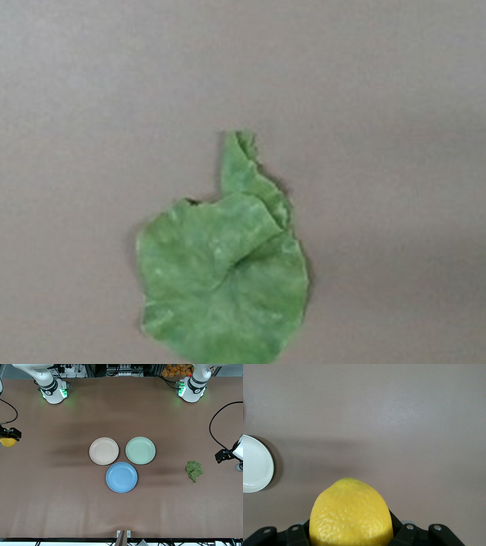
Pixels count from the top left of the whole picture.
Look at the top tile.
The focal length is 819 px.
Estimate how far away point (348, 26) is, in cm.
48.3
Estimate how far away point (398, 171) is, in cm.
48.5
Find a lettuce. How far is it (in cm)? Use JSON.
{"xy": [221, 280], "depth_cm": 49.2}
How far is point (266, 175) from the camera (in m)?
0.493
